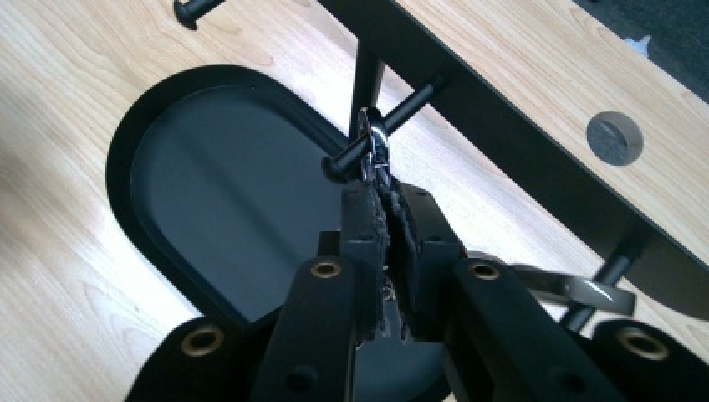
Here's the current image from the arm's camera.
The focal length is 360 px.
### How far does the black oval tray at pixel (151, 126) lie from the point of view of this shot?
Approximately 285 mm.

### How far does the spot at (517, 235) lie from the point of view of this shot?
Approximately 286 mm.

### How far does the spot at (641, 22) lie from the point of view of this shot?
Approximately 1052 mm.

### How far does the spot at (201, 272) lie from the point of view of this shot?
Approximately 266 mm.

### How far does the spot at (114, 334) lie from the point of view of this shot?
Approximately 257 mm.

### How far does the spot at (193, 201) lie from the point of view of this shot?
Approximately 276 mm.

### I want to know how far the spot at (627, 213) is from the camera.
Approximately 85 mm.

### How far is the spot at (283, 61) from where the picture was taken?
Approximately 306 mm.

